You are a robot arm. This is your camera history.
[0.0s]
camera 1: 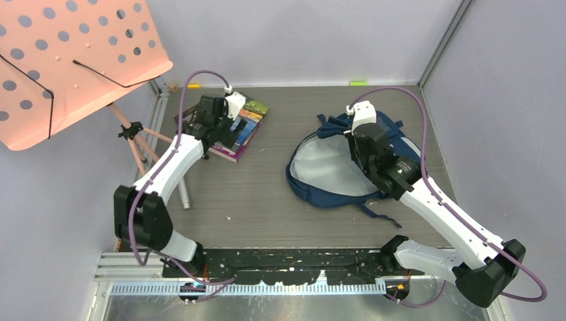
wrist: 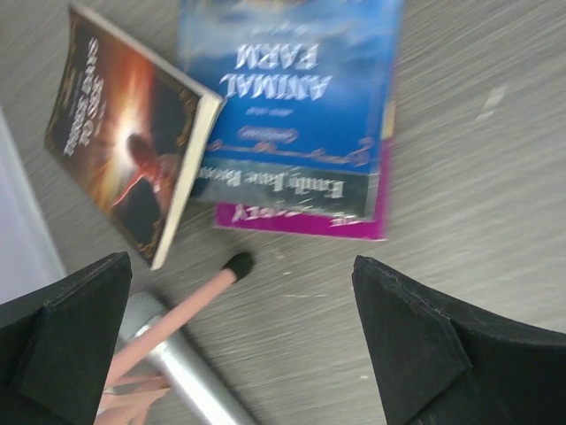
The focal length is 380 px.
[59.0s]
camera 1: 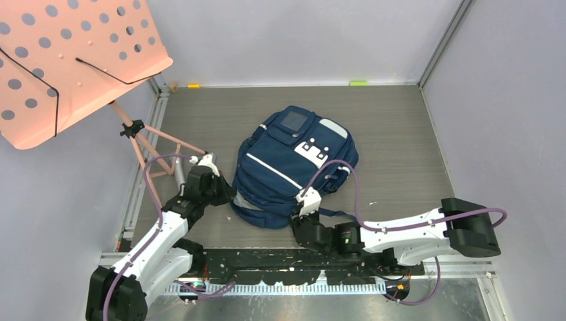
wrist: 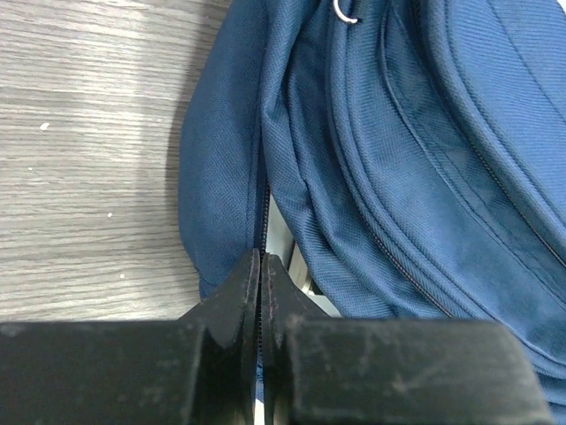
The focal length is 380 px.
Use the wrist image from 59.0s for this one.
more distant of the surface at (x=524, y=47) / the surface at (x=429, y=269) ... The surface at (x=429, y=269).
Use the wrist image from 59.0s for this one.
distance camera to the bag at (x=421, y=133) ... 13.9 cm.
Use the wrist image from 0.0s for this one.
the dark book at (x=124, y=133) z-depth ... 29.9 cm.
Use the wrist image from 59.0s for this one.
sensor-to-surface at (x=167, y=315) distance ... 19.2 cm.
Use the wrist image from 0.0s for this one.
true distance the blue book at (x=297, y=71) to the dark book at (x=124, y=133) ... 15.0 cm.
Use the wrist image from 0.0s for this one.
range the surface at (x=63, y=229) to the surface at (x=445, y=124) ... 38.1 cm.
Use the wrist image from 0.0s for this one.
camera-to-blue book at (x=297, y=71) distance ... 24.3 cm.
